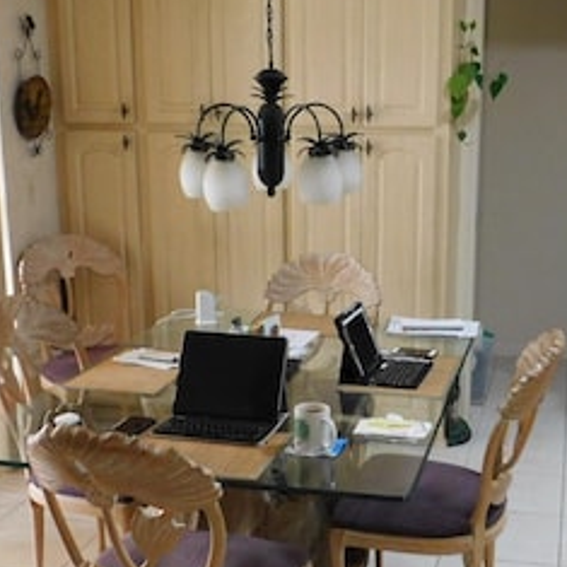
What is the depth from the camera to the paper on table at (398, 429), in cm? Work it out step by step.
Opposite edges: (355, 425), (432, 432)
Physical span parallel to the image plane ≈ 20.1 cm
Span in the image = √((432 − 355)² + (432 − 425)²) = 77 px
Focal length ≈ 1000 px
Depth = focal length × physical span / span in the image = 1000 × 20.1 / 77 = 261.0 cm
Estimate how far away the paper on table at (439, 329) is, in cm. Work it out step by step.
Opposite edges: (386, 326), (482, 329)
Physical span parallel to the image plane ≈ 34.0 cm
Span in the image = √((482 − 386)² + (329 − 326)²) = 96 px
Depth = focal length × physical span / span in the image = 1000 × 34.0 / 96 = 354.2 cm
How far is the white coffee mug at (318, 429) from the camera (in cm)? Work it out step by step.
Opposite edges: (315, 401), (315, 456)
Physical span parallel to the image plane ≈ 13.6 cm
Span in the image = 456 − 401 = 55 px
Depth = focal length × physical span / span in the image = 1000 × 13.6 / 55 = 247.3 cm
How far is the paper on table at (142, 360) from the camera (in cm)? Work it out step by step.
Opposite edges: (118, 354), (178, 364)
Physical span parallel to the image plane ≈ 19.4 cm
Span in the image = √((178 − 118)² + (364 − 354)²) = 61 px
Depth = focal length × physical span / span in the image = 1000 × 19.4 / 61 = 318.0 cm
